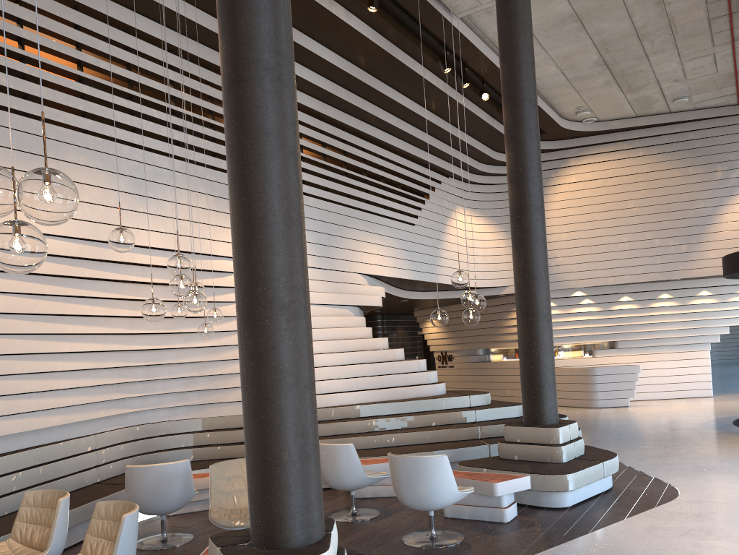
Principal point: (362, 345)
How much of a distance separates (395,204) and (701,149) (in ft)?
22.7

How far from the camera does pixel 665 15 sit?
9.15 meters

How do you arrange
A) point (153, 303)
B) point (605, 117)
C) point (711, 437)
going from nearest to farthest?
1. point (153, 303)
2. point (711, 437)
3. point (605, 117)

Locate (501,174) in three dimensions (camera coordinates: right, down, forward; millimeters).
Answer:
(3186, -3912, 14499)

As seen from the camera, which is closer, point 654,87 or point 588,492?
point 588,492

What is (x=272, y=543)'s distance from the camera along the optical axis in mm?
3059

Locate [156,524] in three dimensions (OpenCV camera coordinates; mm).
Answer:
(-2106, 1817, 6509)

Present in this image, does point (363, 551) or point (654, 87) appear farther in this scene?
point (654, 87)

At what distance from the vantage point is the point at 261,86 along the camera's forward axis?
10.1ft

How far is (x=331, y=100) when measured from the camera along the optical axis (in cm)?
957

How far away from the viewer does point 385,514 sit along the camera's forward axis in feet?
20.6

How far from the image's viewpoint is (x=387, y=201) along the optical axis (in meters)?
11.3

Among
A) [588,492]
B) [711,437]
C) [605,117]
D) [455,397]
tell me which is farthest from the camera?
[605,117]

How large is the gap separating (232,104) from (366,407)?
18.9 ft

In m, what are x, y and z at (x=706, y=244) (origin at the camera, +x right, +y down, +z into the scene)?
(7.22, -2.13, 13.34)

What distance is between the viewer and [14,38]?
584 cm

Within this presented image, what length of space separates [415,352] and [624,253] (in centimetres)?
738

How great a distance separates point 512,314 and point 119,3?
1134cm

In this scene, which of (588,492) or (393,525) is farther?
(588,492)

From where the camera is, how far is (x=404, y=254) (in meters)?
11.7

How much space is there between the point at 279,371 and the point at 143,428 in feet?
17.1

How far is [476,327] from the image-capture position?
16986 mm

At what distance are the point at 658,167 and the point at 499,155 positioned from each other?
3.37 metres
